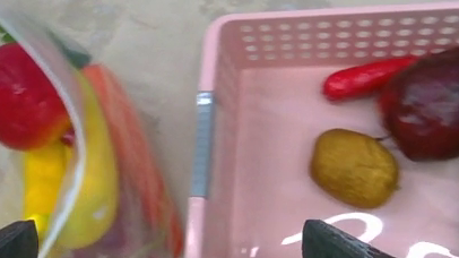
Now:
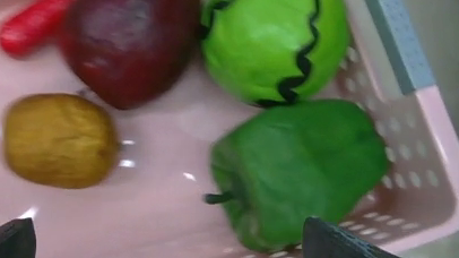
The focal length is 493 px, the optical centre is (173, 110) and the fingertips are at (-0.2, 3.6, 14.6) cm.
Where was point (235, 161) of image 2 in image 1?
out of view
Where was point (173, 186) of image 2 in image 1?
[436, 230]
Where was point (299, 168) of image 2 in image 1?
out of view
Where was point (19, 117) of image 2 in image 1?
[334, 140]
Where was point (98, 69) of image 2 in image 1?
[410, 125]
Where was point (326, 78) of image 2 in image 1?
out of view
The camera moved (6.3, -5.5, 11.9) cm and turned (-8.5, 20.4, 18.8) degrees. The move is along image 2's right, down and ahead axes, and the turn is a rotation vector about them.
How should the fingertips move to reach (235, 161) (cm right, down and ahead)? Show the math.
Match in image 1: out of view, so can't triangulate
Estimated depth: about 24.0 cm
Right of the camera = (x - centre x) * depth / focal length = (235 - 173) * 24.0 / 493 = 3.0 cm
Down from the camera = (y - centre y) * depth / focal length = (161 - 110) * 24.0 / 493 = 2.5 cm
Offset = (right, down, depth) - fingertips = (3.0, 2.5, 24.0) - (-0.2, 3.6, 14.6) = (3.2, -1.1, 9.4) cm
Is that point where the fingertips would close? no
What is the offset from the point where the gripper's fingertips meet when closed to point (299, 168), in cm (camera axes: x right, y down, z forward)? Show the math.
Match in image 1: out of view, so can't triangulate
Estimated depth: about 23.2 cm
Right of the camera = (x - centre x) * depth / focal length = (299 - 173) * 23.2 / 493 = 5.9 cm
Down from the camera = (y - centre y) * depth / focal length = (168 - 110) * 23.2 / 493 = 2.7 cm
Offset = (right, down, depth) - fingertips = (5.9, 2.7, 23.2) - (-0.2, 3.6, 14.6) = (6.1, -0.9, 8.6) cm
Is that point where the fingertips would close? no
